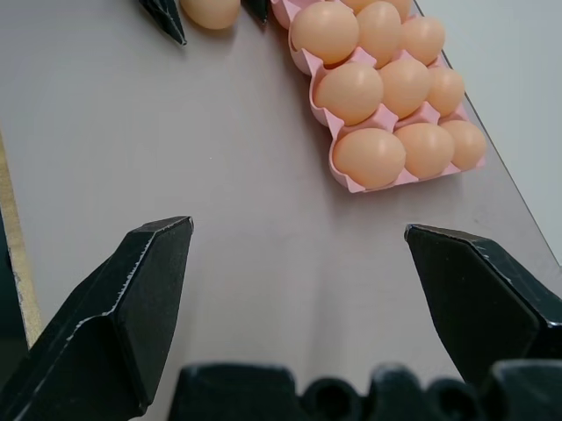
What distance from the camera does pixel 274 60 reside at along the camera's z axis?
0.257m

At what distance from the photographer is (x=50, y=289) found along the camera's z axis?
0.513ft

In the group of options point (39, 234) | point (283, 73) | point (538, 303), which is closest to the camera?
point (538, 303)

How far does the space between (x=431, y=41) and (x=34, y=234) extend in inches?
11.83

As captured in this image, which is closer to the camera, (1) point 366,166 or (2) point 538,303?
(2) point 538,303

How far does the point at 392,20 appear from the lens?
24.8cm

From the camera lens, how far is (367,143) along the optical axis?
0.701ft

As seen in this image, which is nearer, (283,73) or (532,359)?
(532,359)

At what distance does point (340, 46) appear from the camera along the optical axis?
0.750 ft

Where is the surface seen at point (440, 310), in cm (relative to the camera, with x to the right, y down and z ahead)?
(4.1, 2.6, 8.6)

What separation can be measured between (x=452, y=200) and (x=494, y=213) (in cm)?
4.8

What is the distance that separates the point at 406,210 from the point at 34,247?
226 millimetres

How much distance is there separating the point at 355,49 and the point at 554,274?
0.830 feet

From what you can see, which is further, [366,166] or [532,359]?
[366,166]

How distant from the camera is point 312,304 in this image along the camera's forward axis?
0.196 meters

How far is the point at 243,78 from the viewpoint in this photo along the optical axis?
0.239 meters

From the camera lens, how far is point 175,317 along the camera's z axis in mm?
87

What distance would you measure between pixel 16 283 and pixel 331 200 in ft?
0.579

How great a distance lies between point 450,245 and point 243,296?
125mm

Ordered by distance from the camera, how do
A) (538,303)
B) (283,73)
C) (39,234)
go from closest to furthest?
(538,303)
(39,234)
(283,73)

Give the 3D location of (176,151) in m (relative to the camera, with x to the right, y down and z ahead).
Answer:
(-0.058, -0.034, 0.201)

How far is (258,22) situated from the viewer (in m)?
0.264

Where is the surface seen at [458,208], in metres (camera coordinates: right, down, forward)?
(0.143, -0.001, 0.270)
